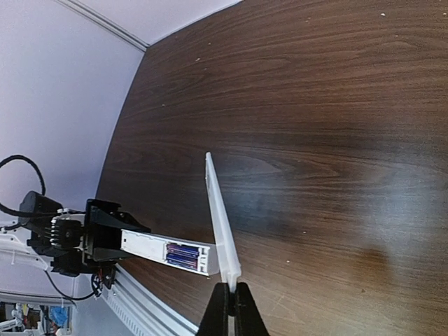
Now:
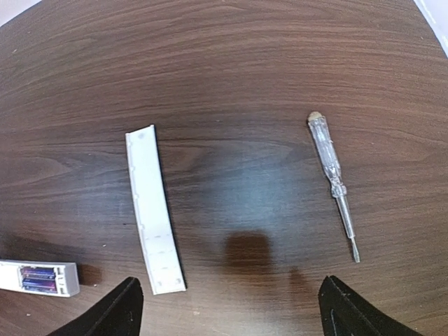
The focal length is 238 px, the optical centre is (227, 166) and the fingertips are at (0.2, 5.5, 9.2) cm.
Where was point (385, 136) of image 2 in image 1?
out of view
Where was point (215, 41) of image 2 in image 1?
[396, 77]
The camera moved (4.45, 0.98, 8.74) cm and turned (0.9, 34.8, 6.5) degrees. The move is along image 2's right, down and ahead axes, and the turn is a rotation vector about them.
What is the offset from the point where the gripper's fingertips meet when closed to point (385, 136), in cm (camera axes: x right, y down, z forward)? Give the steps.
Match in image 1: out of view, so can't triangulate
Depth ≈ 19.2 cm
Right of the camera ≈ 15.1 cm
Down from the camera ≈ -2.9 cm
Offset = (right, down, depth) - fingertips = (15.1, -2.9, 19.2) - (0.2, 5.5, 9.2) = (14.9, -8.4, 10.0) cm
Would the fingertips close on that exact spot? no
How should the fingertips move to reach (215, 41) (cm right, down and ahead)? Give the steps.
Match in image 1: (396, 77)
Lens distortion: too large to triangulate
Depth ≈ 23.6 cm
Right of the camera ≈ -1.3 cm
Down from the camera ≈ -13.7 cm
Offset = (right, down, depth) - fingertips = (-1.3, -13.7, 23.6) - (0.2, 5.5, 9.2) = (-1.5, -19.2, 14.4) cm
Would the fingertips close on that exact spot? no
